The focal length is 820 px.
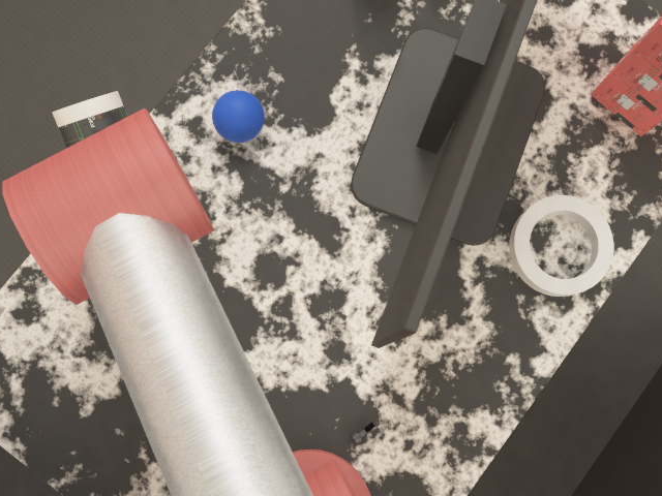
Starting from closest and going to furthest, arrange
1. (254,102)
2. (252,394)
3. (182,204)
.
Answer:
(252,394) < (182,204) < (254,102)

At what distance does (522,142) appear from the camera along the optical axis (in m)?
0.92

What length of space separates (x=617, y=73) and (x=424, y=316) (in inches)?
13.00

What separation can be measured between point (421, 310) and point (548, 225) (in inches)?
18.84

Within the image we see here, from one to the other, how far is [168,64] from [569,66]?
3.525ft

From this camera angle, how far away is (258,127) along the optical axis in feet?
2.91

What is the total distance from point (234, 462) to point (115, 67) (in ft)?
4.81

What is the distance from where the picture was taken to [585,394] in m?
1.70

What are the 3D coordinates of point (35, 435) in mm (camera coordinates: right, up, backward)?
(-309, -197, -874)

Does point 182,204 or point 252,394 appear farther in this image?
point 182,204

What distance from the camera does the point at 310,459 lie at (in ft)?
2.75

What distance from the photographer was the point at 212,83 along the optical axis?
93.4 centimetres

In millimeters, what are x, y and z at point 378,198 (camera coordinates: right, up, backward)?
(52, 54, -906)

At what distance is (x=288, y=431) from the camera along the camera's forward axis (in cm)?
87.8

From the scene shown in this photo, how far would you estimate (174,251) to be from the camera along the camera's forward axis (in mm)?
550

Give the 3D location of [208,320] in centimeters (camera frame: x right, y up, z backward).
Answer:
(-7.8, -4.7, -52.9)

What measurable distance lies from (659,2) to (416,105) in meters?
1.18

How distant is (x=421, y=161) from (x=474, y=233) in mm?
99

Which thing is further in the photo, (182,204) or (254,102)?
(254,102)

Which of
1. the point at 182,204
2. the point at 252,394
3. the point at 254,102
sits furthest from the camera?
the point at 254,102

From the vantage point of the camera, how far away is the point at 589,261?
0.91 m

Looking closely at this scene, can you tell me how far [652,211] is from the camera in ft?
3.01
